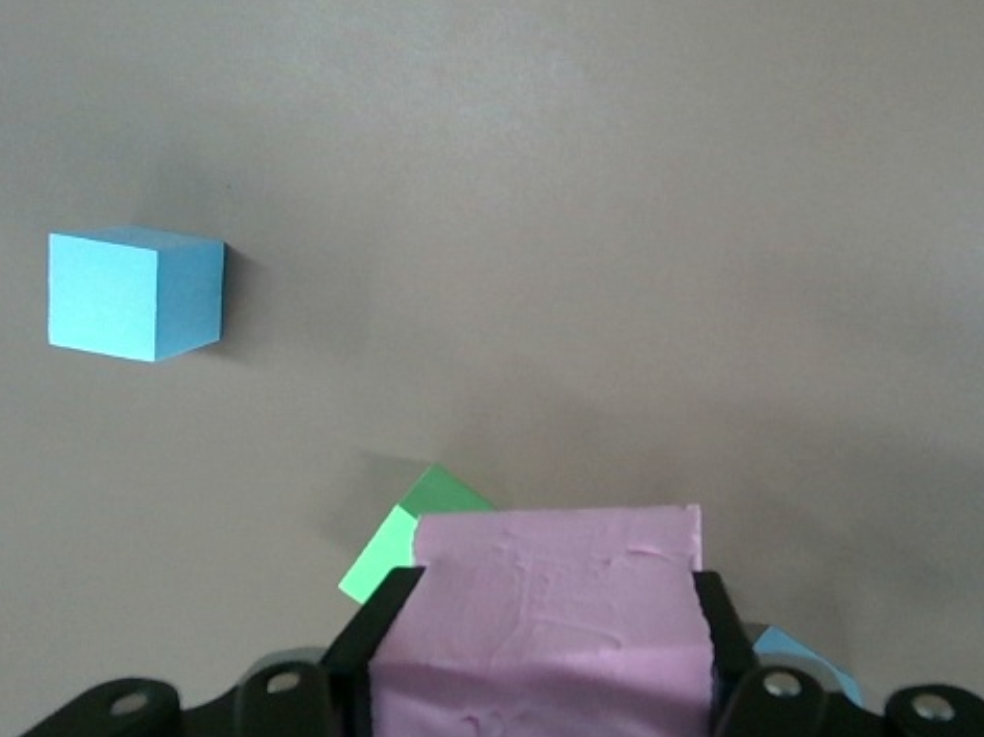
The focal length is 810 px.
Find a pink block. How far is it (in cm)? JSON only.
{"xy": [533, 656], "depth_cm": 12.8}
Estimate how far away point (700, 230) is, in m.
0.43
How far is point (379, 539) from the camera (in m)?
0.42
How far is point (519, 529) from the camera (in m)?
0.16
